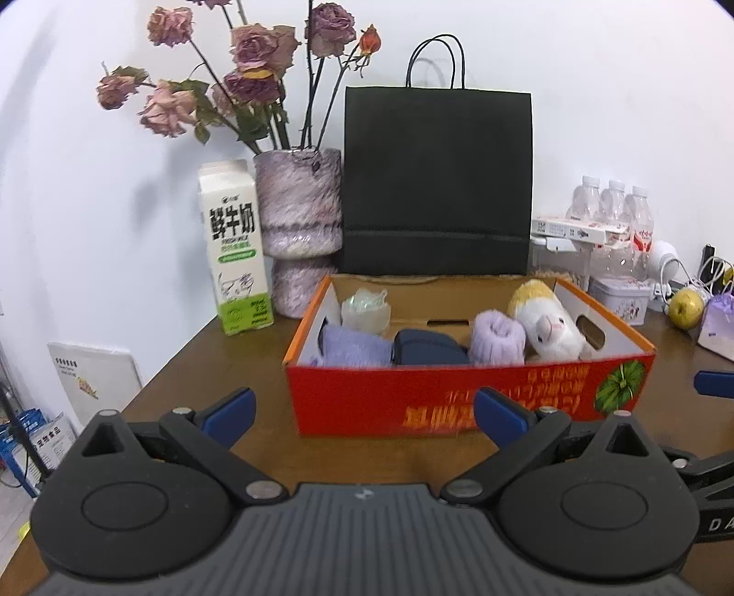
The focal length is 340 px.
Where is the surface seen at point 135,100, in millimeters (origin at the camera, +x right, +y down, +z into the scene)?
(-465, -416, 478)

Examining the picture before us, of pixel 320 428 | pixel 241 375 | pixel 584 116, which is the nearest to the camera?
pixel 320 428

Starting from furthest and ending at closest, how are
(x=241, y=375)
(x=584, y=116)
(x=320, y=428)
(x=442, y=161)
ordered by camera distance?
(x=584, y=116)
(x=442, y=161)
(x=241, y=375)
(x=320, y=428)

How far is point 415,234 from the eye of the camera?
0.442m

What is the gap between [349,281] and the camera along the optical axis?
0.450 metres

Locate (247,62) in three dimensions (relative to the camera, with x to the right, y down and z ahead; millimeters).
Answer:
(-128, -264, 285)

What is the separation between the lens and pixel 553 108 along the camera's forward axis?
45.0 cm

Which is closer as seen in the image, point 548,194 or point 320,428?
point 320,428

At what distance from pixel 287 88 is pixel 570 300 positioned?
540mm

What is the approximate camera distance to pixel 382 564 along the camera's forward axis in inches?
1.60

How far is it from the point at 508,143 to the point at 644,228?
13.27 inches

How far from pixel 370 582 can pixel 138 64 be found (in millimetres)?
818

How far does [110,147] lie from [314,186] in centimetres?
51.6

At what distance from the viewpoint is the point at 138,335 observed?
672 mm

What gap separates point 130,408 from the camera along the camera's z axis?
0.938 ft

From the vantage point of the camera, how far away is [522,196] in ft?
1.317

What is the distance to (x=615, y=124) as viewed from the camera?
1.439 ft

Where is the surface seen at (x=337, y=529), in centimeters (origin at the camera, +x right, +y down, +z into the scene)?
(-0.5, 3.8, 4.9)

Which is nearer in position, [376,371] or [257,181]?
[376,371]

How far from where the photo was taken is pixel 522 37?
40.5cm

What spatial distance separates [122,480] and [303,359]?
0.728 ft

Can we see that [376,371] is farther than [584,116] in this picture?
No

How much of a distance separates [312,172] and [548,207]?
1.313ft
